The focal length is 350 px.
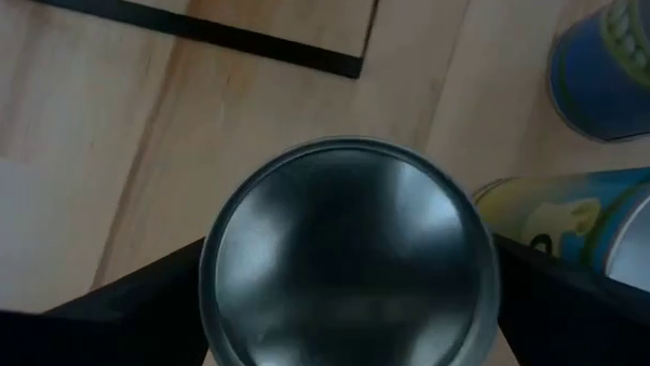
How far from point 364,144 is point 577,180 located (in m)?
0.081

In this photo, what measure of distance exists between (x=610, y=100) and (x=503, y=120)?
1.73 inches

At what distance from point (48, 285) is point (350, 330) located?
0.586ft

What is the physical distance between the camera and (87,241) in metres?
0.176

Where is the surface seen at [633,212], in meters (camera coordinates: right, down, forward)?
(0.074, 0.007, 0.083)

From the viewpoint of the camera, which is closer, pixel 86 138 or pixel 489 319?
pixel 489 319

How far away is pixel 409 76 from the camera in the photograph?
17.9cm

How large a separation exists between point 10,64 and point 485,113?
0.245 meters

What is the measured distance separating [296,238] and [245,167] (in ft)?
0.352

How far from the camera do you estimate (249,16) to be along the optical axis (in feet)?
0.589

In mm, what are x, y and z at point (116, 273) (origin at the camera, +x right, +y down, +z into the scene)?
(-106, 46, 176)

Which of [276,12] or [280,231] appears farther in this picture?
[276,12]

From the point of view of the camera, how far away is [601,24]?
0.472ft

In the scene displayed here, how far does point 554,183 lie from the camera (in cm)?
12.3

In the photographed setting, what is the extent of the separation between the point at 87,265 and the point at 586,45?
0.842 ft

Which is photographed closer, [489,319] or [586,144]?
[489,319]

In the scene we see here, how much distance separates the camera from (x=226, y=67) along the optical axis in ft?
0.587

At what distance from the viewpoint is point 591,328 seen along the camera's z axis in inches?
2.56

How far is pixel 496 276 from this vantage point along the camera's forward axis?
7.7 cm

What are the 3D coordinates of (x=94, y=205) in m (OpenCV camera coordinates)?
(-0.117, 0.012, 0.177)

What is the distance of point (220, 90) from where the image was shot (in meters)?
0.179
